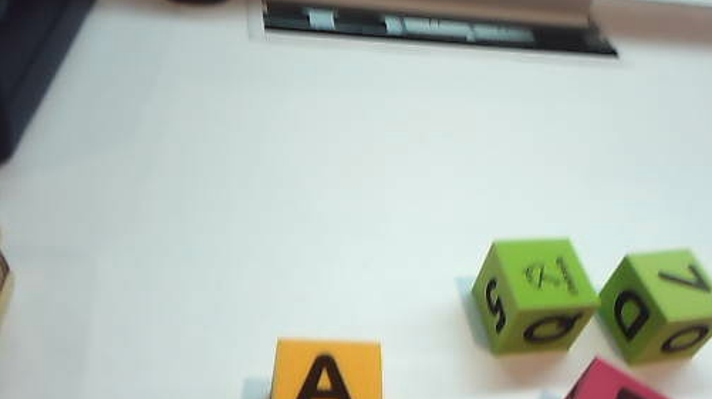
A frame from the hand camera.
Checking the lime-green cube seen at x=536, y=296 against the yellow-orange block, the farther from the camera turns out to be the lime-green cube.
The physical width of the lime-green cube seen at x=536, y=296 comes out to 7.4 cm.
